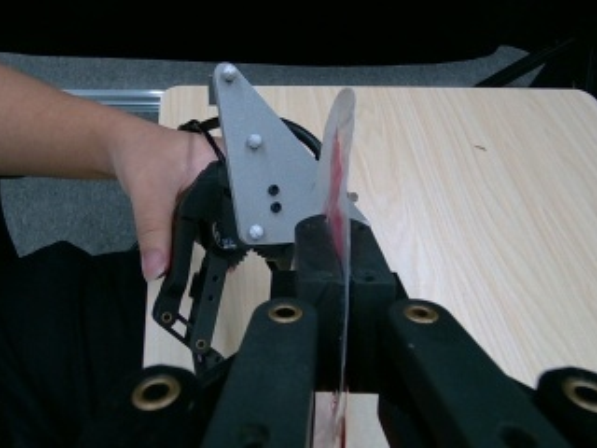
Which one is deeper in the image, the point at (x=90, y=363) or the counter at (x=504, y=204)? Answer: Between the point at (x=90, y=363) and the counter at (x=504, y=204), the one that lies farther from the camera is the counter at (x=504, y=204).
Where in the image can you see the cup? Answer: I can't find the cup in this picture.
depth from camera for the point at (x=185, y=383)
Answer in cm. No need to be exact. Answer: The point at (x=185, y=383) is at a depth of 6cm.
